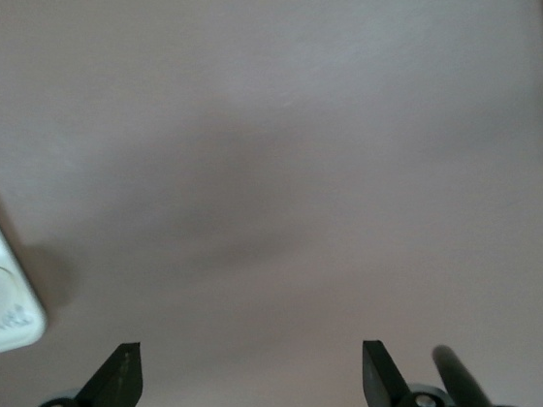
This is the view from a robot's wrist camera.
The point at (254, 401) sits 45.1 centimeters from the camera.
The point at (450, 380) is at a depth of 10.6 centimeters.
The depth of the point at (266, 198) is 37.7 centimeters.
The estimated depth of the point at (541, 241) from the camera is 38.2 centimeters.
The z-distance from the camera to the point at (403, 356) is 42.6 centimeters.
